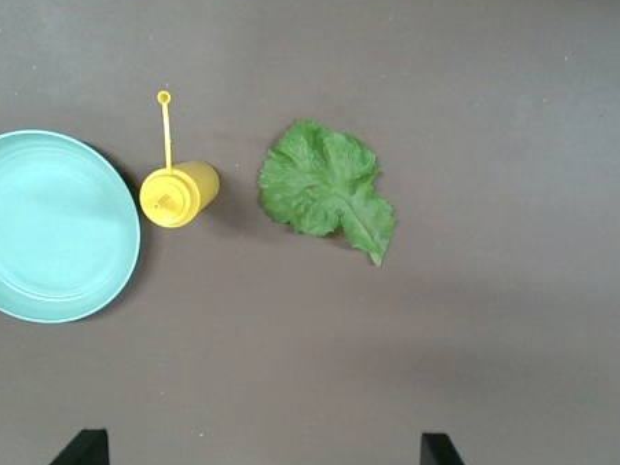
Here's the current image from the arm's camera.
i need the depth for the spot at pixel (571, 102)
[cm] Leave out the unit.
55.0
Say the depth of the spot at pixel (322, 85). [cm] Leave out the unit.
54.5
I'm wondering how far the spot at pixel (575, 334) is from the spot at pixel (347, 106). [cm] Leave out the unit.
35.8
